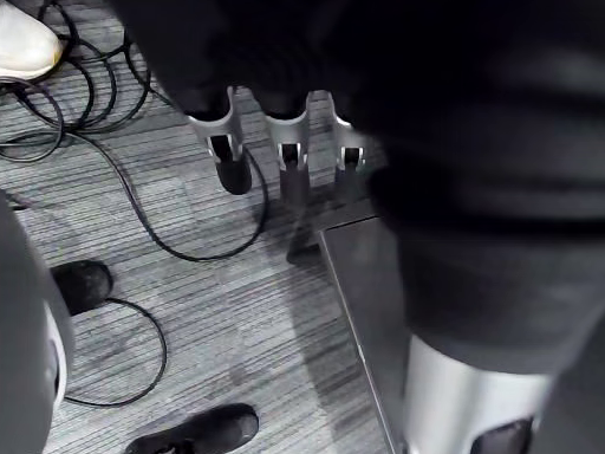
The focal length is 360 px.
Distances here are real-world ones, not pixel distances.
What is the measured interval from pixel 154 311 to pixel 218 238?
144mm

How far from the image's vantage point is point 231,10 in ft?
0.269

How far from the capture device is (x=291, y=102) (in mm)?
135

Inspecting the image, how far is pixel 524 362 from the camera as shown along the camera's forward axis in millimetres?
80

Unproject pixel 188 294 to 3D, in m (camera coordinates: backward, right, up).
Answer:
(-0.569, -0.176, -0.107)

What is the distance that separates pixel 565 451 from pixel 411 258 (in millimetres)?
183

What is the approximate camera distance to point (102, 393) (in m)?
0.519

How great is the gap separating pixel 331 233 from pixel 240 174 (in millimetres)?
176

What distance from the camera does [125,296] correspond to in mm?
541

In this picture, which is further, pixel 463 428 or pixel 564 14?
pixel 463 428

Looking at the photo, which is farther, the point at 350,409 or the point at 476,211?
the point at 350,409

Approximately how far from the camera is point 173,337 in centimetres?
55.5

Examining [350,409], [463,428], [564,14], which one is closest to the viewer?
[564,14]

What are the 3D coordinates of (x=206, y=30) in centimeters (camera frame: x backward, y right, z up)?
(-9.0, -2.2, 4.6)

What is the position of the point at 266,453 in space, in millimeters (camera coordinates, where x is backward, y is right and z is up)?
(-582, -60, -380)

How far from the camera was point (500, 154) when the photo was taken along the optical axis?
0.214 feet

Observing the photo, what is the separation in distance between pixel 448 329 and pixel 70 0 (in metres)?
0.689

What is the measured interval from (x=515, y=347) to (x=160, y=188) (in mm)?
564

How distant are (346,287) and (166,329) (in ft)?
1.067

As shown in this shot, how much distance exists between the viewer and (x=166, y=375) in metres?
0.547

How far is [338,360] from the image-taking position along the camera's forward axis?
639 millimetres

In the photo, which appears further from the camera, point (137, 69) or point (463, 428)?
point (137, 69)

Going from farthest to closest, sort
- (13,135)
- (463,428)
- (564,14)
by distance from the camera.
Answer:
(13,135)
(463,428)
(564,14)
